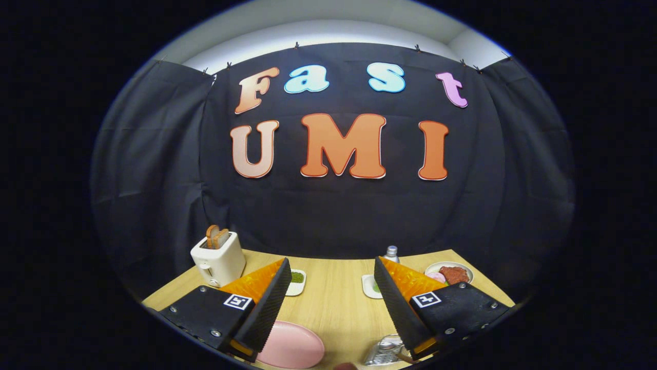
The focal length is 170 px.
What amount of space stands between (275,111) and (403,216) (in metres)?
0.80

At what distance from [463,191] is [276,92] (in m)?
1.04

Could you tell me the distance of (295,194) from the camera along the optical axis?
73.6 cm

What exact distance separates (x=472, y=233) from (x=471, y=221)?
94 millimetres

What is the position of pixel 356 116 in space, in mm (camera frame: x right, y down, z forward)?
(96, -354, 621)

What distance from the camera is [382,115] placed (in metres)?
0.60

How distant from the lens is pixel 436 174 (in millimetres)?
621

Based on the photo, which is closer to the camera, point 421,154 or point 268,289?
point 268,289

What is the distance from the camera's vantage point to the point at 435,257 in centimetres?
59.7

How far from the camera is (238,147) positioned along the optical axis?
73.4cm

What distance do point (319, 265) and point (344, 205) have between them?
309 mm

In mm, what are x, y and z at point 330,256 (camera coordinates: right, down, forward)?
(-14, 368, 778)

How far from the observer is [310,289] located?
46.1 centimetres

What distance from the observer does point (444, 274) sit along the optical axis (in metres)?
0.43

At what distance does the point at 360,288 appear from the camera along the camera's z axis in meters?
0.46

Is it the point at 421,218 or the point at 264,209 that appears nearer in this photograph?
the point at 421,218

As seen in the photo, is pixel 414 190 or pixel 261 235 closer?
pixel 414 190

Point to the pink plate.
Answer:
(290,348)
